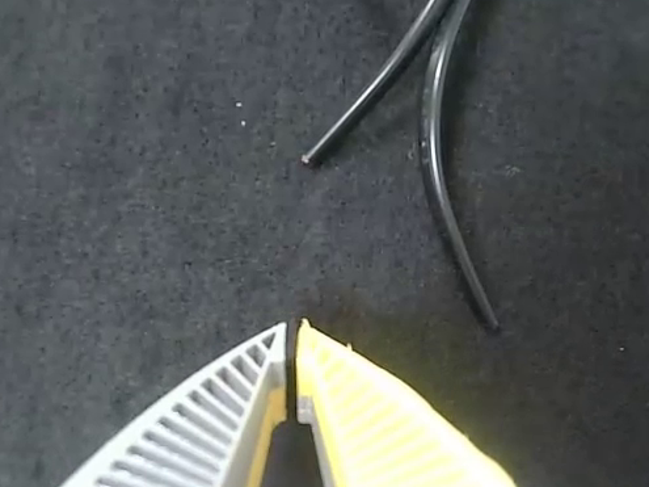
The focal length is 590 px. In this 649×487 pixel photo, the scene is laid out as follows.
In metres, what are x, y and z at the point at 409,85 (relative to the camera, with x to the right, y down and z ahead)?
(0.020, -0.037, 0.140)

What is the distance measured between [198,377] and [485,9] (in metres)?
0.106

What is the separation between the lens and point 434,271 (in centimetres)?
13.7

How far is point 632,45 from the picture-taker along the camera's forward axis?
143 millimetres

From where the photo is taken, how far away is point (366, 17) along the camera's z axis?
0.465 feet

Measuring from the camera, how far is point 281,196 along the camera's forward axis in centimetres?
13.7

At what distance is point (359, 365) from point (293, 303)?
0.031 m

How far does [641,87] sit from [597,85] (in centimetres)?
1.1

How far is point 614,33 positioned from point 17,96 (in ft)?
0.461

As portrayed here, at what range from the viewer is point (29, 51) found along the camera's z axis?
138mm

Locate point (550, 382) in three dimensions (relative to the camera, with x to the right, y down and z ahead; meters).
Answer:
(0.051, 0.031, 0.135)

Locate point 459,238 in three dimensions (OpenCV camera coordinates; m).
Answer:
(0.031, -0.001, 0.137)

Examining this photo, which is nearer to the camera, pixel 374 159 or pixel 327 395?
pixel 327 395

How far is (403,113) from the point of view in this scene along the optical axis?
14.0cm

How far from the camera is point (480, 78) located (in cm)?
14.1

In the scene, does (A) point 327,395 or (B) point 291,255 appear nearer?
(A) point 327,395

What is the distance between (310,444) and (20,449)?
6.3 cm

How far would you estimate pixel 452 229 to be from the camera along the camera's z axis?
0.137 metres

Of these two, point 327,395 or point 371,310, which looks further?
point 371,310

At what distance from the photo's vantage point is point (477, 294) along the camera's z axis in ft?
0.445

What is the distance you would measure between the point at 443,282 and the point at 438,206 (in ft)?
0.058
